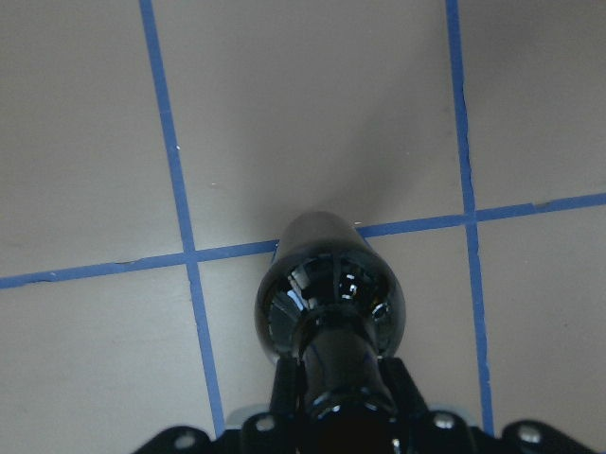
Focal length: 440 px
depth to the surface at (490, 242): 0.376 metres
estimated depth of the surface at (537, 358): 0.389 metres
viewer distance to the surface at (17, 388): 0.384 metres
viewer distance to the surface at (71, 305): 0.376 metres
